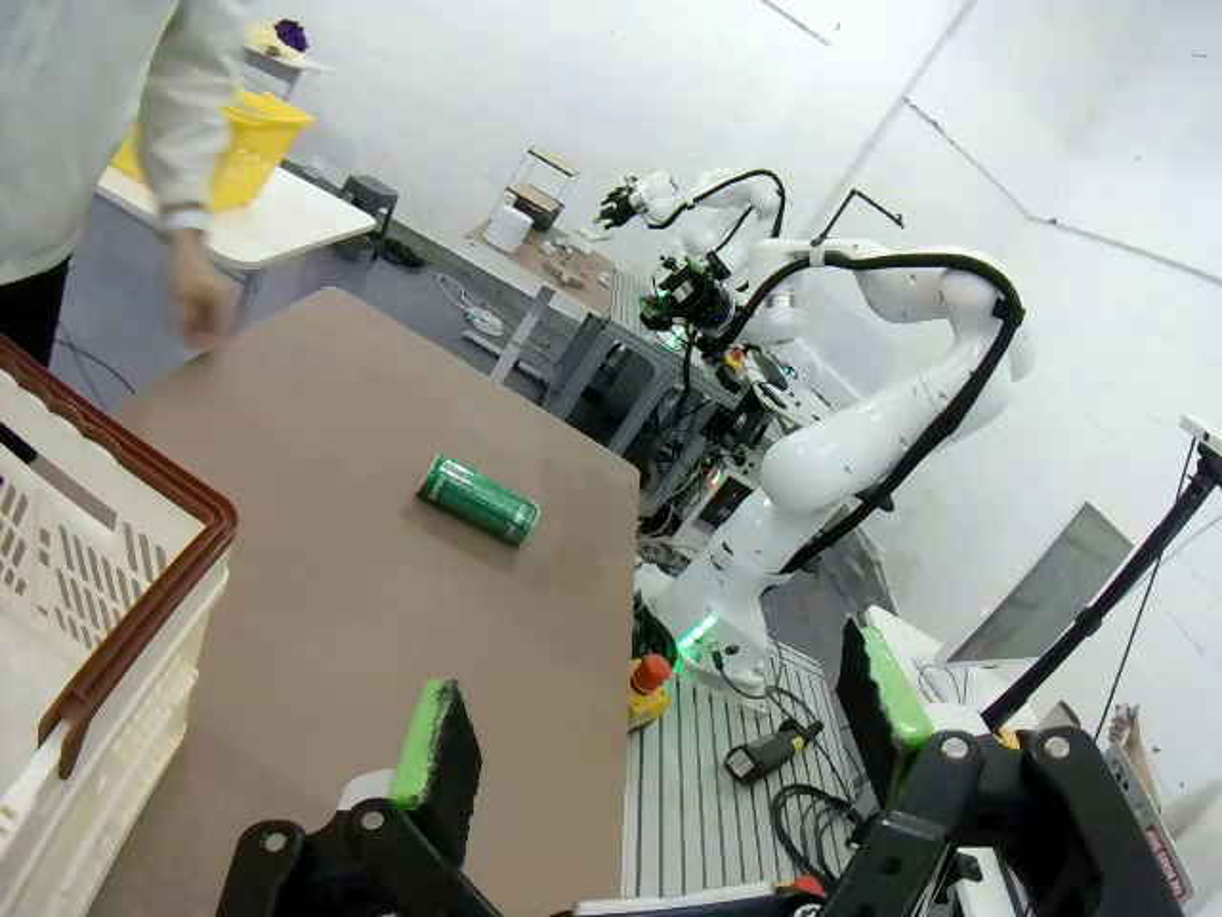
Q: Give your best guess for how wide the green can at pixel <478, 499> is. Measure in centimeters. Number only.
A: 5.5
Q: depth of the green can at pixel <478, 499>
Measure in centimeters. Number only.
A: 74.5
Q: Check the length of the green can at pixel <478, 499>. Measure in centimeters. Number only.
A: 12.8
